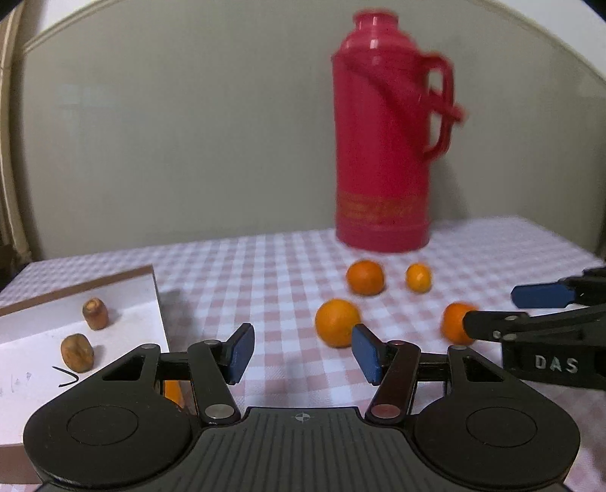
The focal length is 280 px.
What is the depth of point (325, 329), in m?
0.214
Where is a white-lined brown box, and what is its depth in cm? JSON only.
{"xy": [149, 270], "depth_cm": 28.1}
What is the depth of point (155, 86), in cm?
38.7
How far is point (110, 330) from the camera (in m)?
0.241
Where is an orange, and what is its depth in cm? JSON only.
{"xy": [336, 327], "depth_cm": 21.1}
